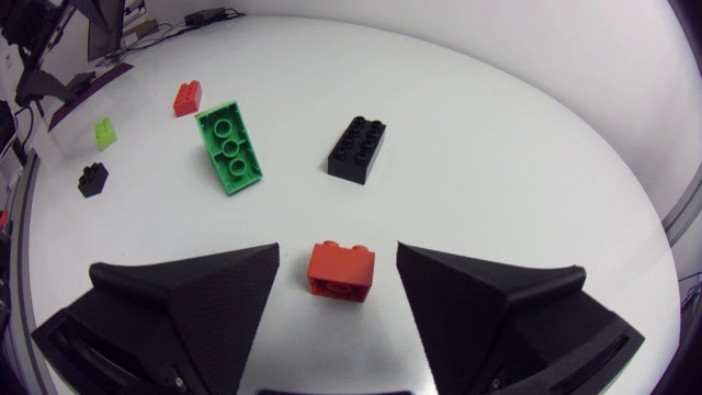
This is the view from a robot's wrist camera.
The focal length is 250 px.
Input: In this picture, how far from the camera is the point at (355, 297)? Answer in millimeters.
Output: 131 millimeters
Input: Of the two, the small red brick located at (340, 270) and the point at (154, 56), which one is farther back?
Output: The point at (154, 56)
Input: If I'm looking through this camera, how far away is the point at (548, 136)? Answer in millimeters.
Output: 276 millimeters
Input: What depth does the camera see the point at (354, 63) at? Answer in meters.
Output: 0.380 meters
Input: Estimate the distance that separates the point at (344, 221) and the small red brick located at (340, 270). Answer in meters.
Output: 0.059 meters
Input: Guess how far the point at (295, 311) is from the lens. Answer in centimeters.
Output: 12.8 centimeters
